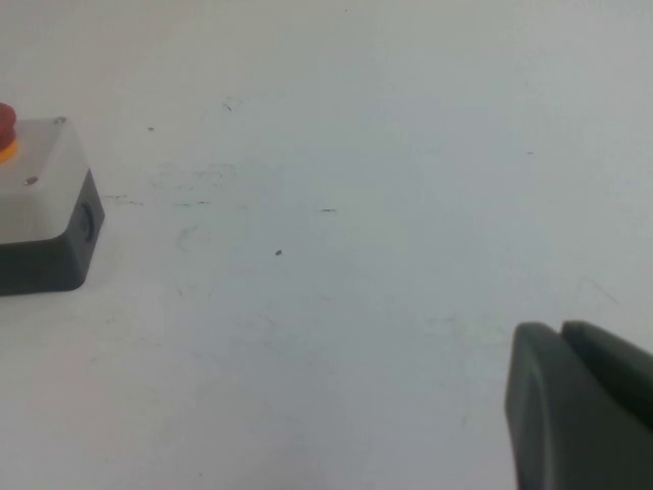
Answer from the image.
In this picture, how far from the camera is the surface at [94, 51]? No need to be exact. About 57 centimetres from the camera.
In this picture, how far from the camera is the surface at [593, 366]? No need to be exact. About 9 centimetres from the camera.
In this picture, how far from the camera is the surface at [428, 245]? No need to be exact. About 33 centimetres from the camera.
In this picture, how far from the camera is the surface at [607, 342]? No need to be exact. About 10 centimetres from the camera.
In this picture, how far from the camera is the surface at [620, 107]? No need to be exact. About 43 centimetres from the camera.
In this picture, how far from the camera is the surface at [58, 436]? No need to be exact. About 26 centimetres from the camera.
